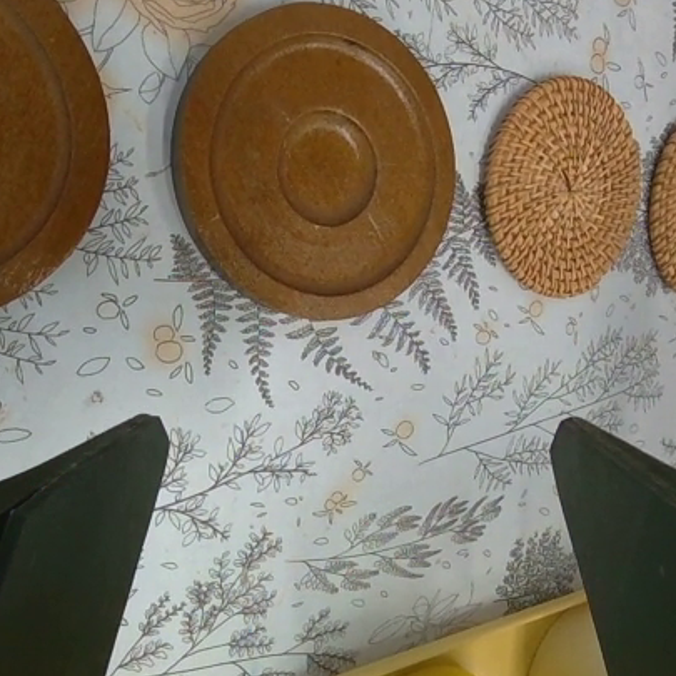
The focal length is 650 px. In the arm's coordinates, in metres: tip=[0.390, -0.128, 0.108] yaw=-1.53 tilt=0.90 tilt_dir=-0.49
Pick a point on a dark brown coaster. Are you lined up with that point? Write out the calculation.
Dark brown coaster: pixel (314, 154)
Spot straight below the gripper: (214, 369)
Gap right in the picture: about 0.036 m
Gap up in the picture: about 0.076 m
Picture right, in the arm's axes = (cos(yaw), sin(yaw)) = (cos(-1.53), sin(-1.53)) = (0.041, -0.999)
Picture up, in the arm's axes = (-sin(yaw), cos(yaw)) = (0.999, 0.041)
Move = gap right * picture right + gap up * picture up = 0.036 * (0.041, -0.999) + 0.076 * (0.999, 0.041) = (0.077, -0.033) m
Target = tip + move = (0.390, -0.128) + (0.077, -0.033) = (0.467, -0.161) m
Length of the move = sqrt(0.077^2 + (-0.033)^2) = 0.084 m
Lined up (within 0.02 m)? 0.084 >= 0.02, so no
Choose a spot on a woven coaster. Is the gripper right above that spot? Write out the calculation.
Woven coaster: pixel (563, 167)
Spot straight below the gripper: (214, 369)
Gap right in the picture: about 0.160 m
Gap up in the picture: about 0.081 m
Picture right, in the arm's axes = (cos(yaw), sin(yaw)) = (cos(-1.53), sin(-1.53)) = (0.041, -0.999)
Picture up, in the arm's axes = (-sin(yaw), cos(yaw)) = (0.999, 0.041)
Move = gap right * picture right + gap up * picture up = 0.160 * (0.041, -0.999) + 0.081 * (0.999, 0.041) = (0.087, -0.157) m
Target = tip + move = (0.390, -0.128) + (0.087, -0.157) = (0.477, -0.285) m
Length of the move = sqrt(0.087^2 + (-0.157)^2) = 0.179 m
Lined up (within 0.02 m)? 0.179 >= 0.02, so no
